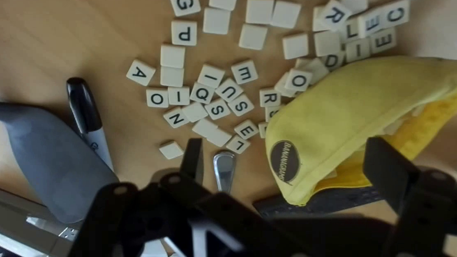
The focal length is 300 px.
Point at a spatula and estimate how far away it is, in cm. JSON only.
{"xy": [56, 158], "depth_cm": 27.2}
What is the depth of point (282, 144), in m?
0.27
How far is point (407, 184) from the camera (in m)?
0.12
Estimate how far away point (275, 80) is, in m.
0.26
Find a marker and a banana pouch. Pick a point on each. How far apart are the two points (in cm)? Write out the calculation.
Marker: at (88, 120), depth ~ 26.1 cm
Banana pouch: at (329, 113), depth ~ 24.1 cm
Offset across the image ~ 20.2 cm
Depth offset = 26.1 - 24.1 = 2.0 cm
Distance = sqrt(offset across the image**2 + depth offset**2) = sqrt(20.2**2 + 2.0**2) = 20.3 cm
